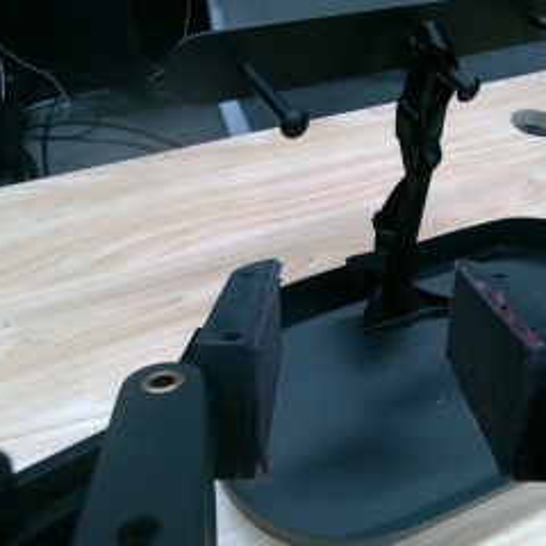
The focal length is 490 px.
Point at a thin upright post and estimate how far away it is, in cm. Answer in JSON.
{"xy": [412, 194], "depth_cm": 22.8}
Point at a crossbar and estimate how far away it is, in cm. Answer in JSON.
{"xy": [337, 44], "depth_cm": 17.6}
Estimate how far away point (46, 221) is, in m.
0.386
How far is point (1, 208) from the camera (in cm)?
39.6
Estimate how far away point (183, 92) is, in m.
0.163
